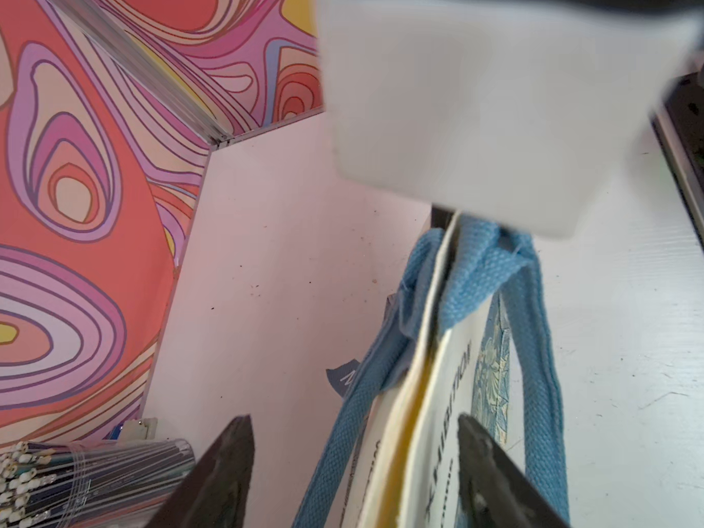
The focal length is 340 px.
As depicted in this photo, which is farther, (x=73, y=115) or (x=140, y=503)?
(x=73, y=115)

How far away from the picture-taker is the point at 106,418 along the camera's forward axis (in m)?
0.528

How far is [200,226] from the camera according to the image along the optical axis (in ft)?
2.118

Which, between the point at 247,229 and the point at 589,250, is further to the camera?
the point at 247,229

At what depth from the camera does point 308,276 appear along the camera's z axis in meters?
0.496

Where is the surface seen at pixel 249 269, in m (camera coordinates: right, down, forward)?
(-0.162, 0.006, 0.549)

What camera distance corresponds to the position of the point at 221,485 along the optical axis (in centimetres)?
8.0

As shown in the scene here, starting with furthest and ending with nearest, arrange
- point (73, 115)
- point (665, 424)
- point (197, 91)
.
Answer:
point (197, 91) > point (73, 115) > point (665, 424)

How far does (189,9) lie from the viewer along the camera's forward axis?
52.8 cm

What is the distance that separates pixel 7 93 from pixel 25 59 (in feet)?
0.194

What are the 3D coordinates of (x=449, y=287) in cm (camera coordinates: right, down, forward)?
(2.8, 0.6, 10.1)

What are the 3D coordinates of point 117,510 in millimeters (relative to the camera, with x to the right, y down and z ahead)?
(-249, 243, 380)

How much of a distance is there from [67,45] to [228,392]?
0.560m

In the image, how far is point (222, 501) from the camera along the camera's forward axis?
8.1 centimetres

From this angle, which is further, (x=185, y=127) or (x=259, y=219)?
(x=185, y=127)

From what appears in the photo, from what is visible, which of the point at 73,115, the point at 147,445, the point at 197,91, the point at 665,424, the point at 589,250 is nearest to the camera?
the point at 665,424

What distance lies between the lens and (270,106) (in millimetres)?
696

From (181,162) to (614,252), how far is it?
28.55 inches

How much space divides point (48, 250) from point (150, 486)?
1.092 feet

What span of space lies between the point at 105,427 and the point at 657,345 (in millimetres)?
690

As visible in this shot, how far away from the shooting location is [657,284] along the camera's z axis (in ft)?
1.060

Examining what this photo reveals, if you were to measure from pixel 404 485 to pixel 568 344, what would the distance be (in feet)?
1.032

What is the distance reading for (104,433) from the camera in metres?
0.523
